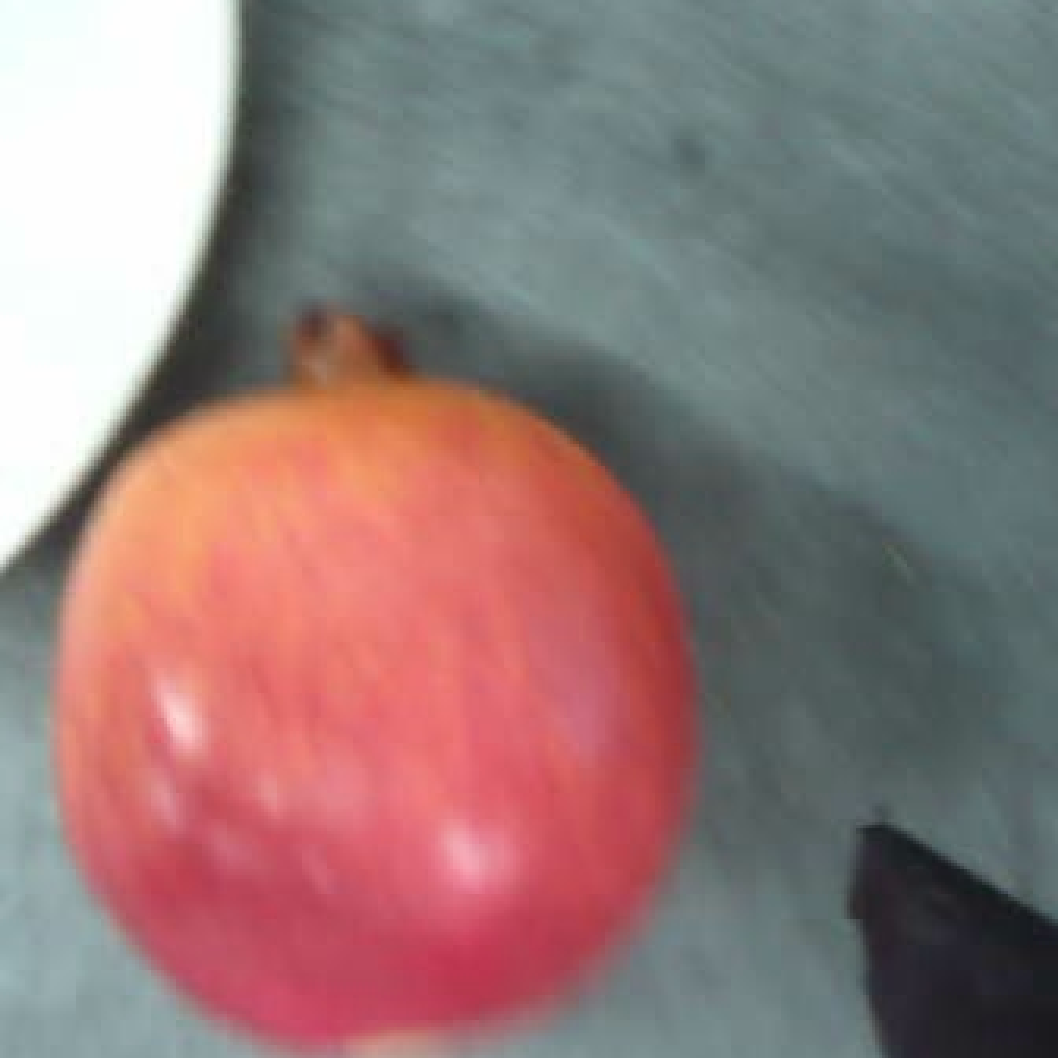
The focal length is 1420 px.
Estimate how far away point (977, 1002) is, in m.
0.10
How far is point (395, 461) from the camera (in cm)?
15.0
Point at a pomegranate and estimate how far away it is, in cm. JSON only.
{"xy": [373, 665], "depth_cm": 14.0}
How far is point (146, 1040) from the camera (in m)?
0.21
